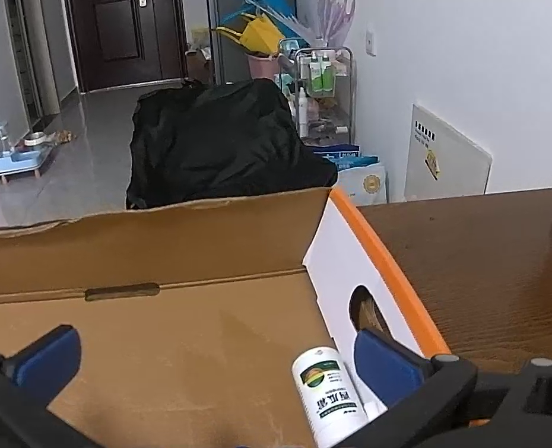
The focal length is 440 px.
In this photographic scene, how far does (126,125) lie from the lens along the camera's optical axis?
3.142 meters

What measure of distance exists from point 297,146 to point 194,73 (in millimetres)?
3018

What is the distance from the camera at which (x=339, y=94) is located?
182.1 cm

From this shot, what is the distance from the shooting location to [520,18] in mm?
765

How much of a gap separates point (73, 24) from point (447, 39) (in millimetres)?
4030

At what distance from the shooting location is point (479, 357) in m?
0.264

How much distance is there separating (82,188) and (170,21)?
2589mm

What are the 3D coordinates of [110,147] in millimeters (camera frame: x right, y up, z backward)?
(-1096, 515, -2771)

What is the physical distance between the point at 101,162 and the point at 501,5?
2370 millimetres

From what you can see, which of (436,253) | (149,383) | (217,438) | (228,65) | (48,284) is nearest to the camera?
(217,438)

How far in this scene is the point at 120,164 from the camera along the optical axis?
251.4 cm

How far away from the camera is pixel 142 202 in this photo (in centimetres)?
105.6

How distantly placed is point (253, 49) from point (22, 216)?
1.572 meters

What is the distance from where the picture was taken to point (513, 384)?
78 mm

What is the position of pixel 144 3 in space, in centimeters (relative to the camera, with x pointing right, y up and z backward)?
(-126.5, 223.7, -391.5)

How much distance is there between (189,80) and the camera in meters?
4.011

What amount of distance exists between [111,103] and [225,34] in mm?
1732

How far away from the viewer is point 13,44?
105.04 inches

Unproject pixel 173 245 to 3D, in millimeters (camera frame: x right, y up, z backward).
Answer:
(-74, -16, -314)

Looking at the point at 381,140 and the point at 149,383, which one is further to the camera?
the point at 381,140

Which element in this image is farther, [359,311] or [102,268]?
[102,268]

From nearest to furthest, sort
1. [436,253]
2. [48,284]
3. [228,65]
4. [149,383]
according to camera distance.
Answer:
[149,383], [48,284], [436,253], [228,65]

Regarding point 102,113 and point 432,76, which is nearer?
point 432,76
